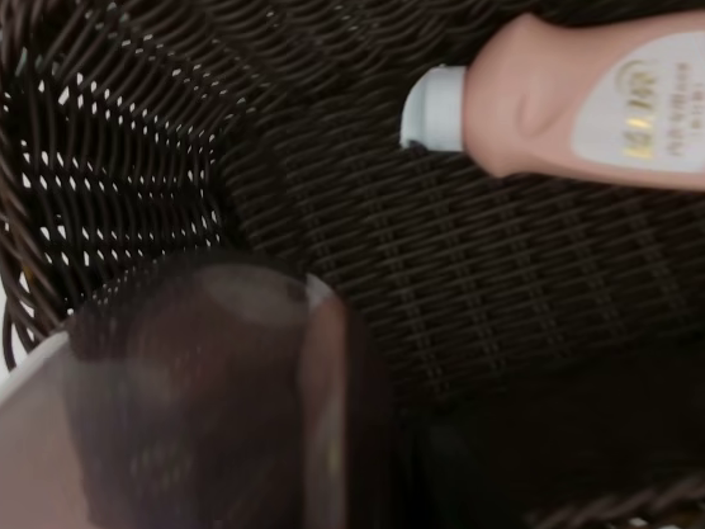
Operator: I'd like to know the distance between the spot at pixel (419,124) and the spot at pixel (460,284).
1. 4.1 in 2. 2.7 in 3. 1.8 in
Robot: 2.
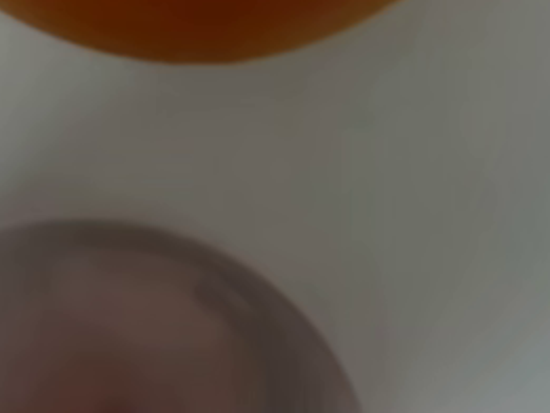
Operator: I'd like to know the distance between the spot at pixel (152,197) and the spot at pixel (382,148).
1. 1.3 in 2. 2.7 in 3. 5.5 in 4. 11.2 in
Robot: 1.
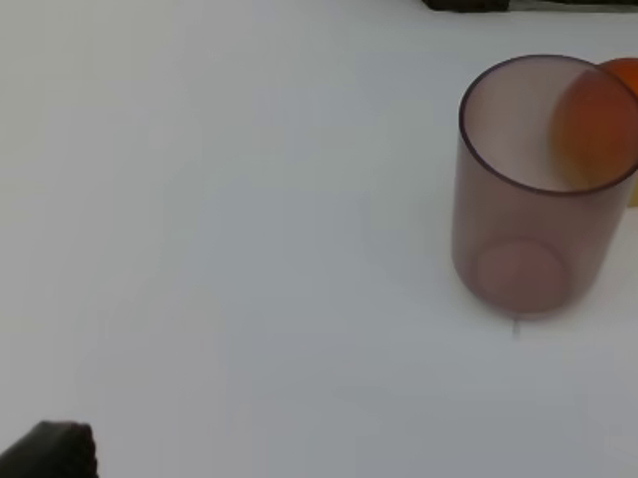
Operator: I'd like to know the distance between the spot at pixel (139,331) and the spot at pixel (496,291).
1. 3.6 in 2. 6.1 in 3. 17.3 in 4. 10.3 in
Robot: 2.
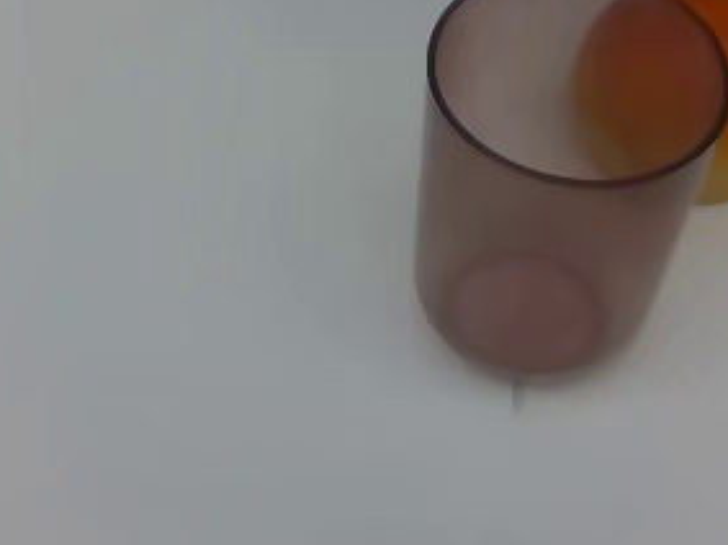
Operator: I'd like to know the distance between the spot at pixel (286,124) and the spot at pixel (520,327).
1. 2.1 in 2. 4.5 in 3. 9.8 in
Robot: 2.
